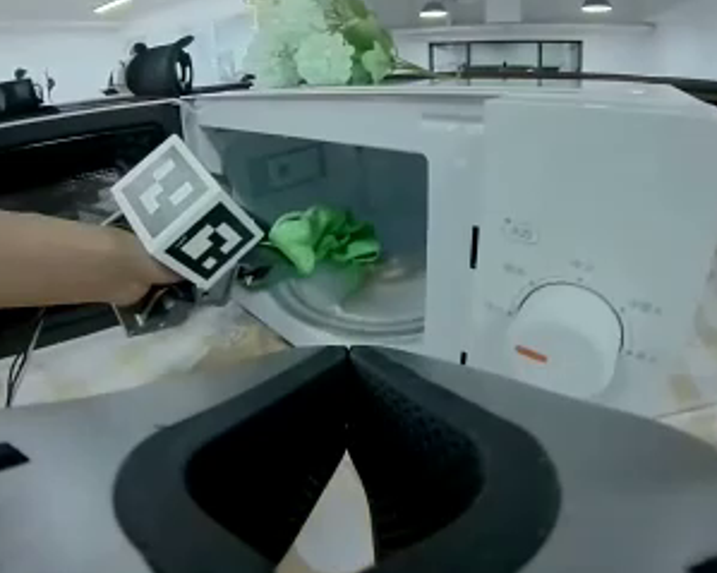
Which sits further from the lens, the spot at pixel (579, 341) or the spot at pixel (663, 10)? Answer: The spot at pixel (663, 10), I'd say.
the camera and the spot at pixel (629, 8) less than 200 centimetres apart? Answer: no
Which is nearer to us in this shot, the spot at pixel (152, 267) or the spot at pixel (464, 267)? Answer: The spot at pixel (464, 267) is nearer the lens.
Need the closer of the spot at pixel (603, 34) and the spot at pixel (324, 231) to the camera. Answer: The nearer one is the spot at pixel (324, 231).
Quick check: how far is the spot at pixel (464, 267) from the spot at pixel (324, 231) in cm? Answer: They're about 24.7 centimetres apart.
